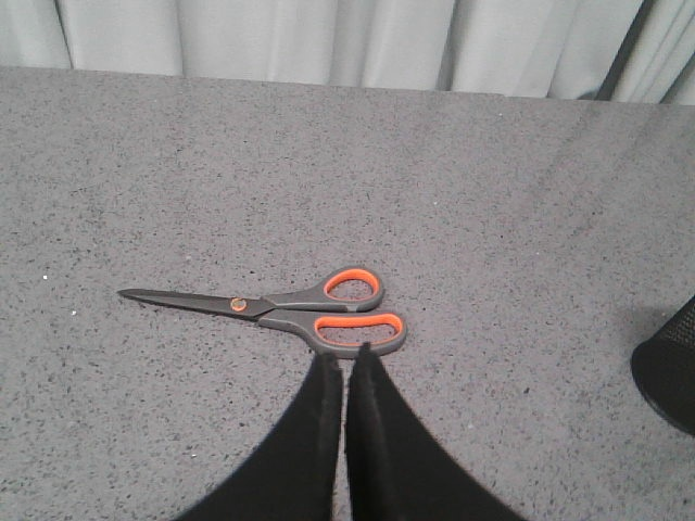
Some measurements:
In this image, how far are the gripper's fingertips from the scissors at (294, 313)? No need to be exact. Tell me briefly.
Something like 261mm.

Tool tip moves 500mm along its heading. Still short of the bucket at (668, 370) afterwards?
Nope

Does the bucket at (668, 370) lie on the left-hand or right-hand side of the gripper? Tell me briefly.
Should be right.

